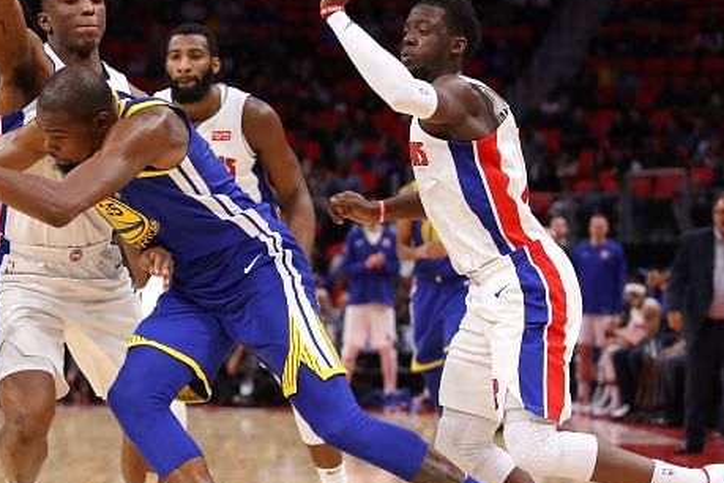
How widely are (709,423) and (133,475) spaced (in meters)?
6.31

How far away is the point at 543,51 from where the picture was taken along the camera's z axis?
25678mm

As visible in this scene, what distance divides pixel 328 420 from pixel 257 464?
508 centimetres

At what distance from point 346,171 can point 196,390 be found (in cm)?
1683

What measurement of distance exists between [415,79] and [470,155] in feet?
1.24

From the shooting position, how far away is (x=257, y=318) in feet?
16.3

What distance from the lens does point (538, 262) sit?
535 centimetres

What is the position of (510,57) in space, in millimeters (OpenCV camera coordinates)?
(2276, -2827, 25177)

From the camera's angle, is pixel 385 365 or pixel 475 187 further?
pixel 385 365

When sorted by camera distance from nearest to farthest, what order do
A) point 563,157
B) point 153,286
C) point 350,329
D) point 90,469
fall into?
point 153,286 < point 90,469 < point 350,329 < point 563,157

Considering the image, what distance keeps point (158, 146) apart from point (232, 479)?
447 centimetres

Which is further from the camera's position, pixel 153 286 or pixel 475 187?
pixel 153 286

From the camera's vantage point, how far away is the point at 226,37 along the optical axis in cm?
2562

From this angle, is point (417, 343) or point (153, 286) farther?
point (417, 343)

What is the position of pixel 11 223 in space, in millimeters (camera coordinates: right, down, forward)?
(-1225, -64, 5631)

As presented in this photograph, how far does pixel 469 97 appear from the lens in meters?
5.27

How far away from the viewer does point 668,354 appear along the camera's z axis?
13.6 m

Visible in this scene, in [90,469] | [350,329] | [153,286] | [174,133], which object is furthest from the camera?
[350,329]

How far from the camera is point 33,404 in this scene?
5.29 m

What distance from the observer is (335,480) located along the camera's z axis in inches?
255

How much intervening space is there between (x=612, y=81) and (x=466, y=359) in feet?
62.7

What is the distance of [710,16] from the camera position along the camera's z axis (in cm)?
2513

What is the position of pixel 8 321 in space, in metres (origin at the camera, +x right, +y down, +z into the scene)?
(-1.20, 0.27, 5.48)
